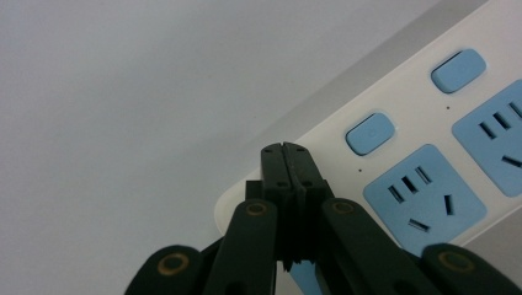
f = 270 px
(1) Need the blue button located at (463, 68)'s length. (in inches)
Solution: 0.8 in.
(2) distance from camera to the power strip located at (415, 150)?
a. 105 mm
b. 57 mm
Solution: a
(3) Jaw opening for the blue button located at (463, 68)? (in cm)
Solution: 1.2 cm.
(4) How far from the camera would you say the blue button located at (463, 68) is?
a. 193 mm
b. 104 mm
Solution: b
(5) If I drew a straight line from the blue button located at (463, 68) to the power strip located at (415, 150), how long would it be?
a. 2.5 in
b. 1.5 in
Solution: b
